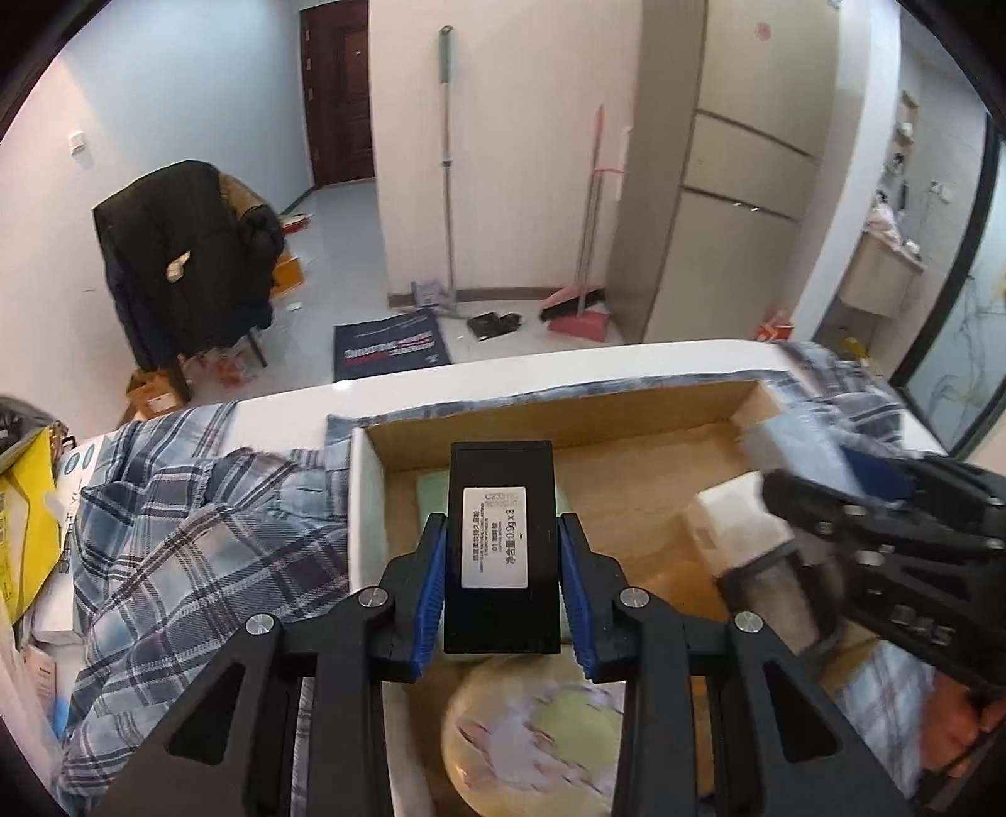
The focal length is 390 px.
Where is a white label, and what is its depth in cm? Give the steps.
Location: (494, 517)
Edges: (461, 537), (526, 537)
Size in pixels = 526 - 461 = 65 px
Physical size ~ 1.9 cm
Depth = focal length * physical size / size in pixels = 390 * 1.9 / 65 = 11.4 cm
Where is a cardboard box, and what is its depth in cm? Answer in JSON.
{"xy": [634, 455], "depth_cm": 21.1}
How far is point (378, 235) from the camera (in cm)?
215.0
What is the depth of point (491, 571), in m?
0.105
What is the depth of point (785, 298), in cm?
128.8
